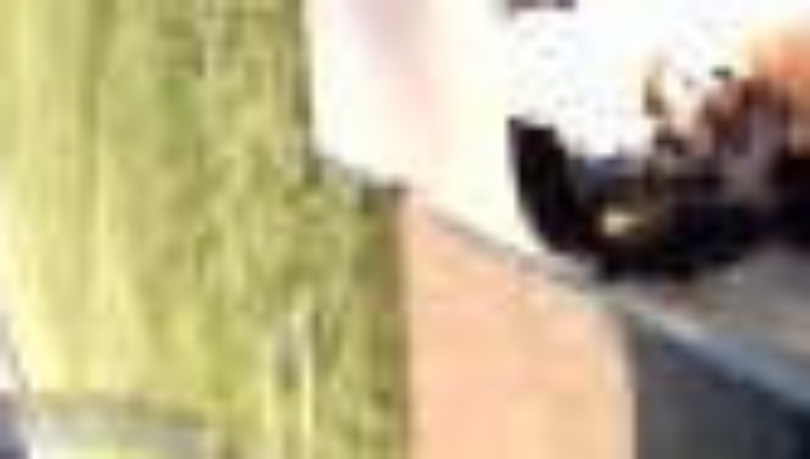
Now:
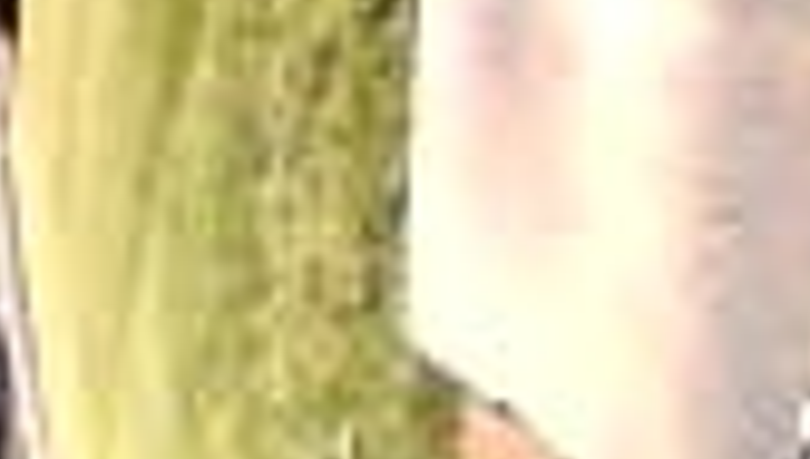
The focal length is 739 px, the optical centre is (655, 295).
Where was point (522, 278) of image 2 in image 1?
[395, 70]
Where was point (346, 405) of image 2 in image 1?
[298, 279]
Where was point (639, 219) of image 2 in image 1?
[470, 1]
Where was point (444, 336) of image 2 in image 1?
[345, 137]
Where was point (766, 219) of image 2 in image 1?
out of view
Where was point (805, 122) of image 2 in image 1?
out of view
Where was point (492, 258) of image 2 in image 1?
[373, 60]
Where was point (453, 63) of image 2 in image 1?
out of view
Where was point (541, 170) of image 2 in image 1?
out of view
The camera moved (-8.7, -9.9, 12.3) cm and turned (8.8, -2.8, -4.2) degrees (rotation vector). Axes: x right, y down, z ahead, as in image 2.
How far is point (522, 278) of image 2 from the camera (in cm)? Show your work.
Match in image 1: (395, 70)
Lens distortion: too large to triangulate
Depth by eye: about 49.7 cm
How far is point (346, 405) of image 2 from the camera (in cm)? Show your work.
Match in image 1: (298, 279)
Lens distortion: too large to triangulate
Depth by eye: about 188.5 cm
